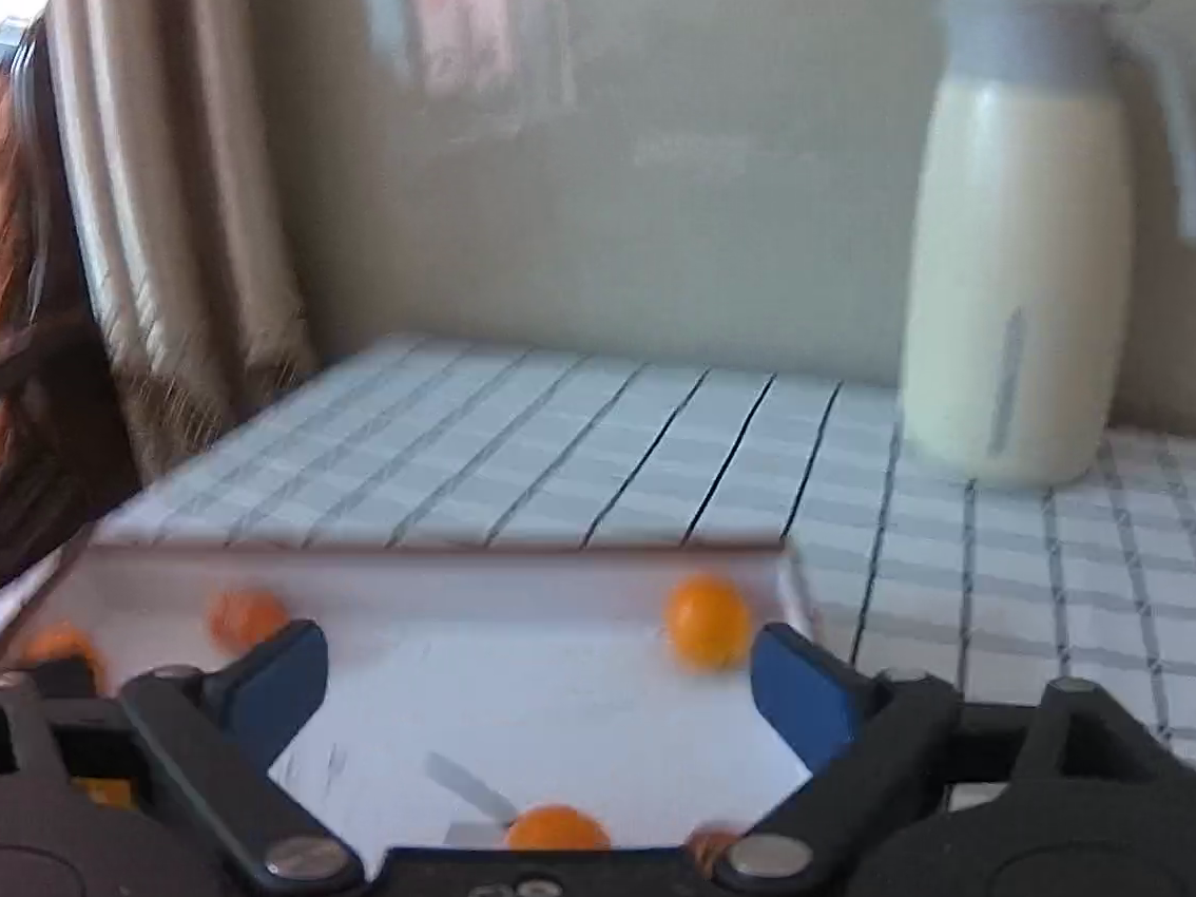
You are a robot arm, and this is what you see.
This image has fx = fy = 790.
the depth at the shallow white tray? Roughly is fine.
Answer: About 31 cm.
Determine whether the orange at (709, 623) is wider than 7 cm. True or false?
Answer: false
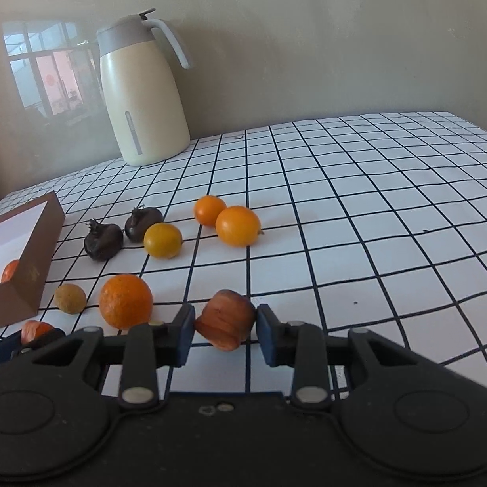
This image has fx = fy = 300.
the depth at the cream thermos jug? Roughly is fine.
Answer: About 43 cm.
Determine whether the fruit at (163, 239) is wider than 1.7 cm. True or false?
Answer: true
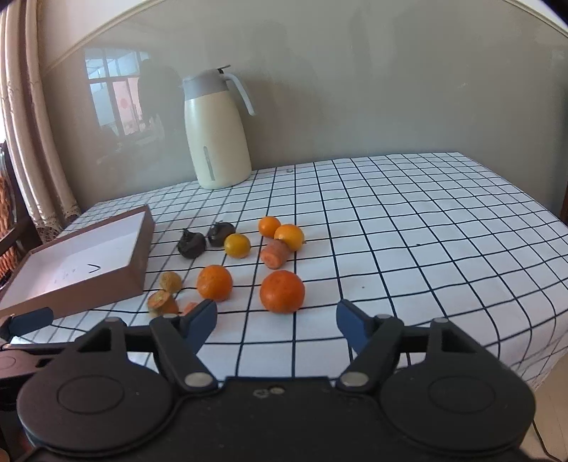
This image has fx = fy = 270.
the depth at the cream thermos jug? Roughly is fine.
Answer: About 50 cm.
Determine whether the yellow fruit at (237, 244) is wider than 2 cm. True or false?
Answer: true
